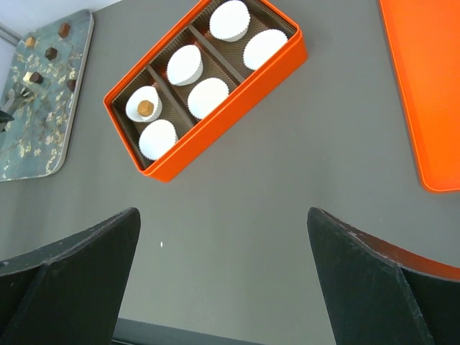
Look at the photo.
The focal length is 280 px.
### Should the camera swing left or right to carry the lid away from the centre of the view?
Left.

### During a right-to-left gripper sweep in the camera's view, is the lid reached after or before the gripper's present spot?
Before.

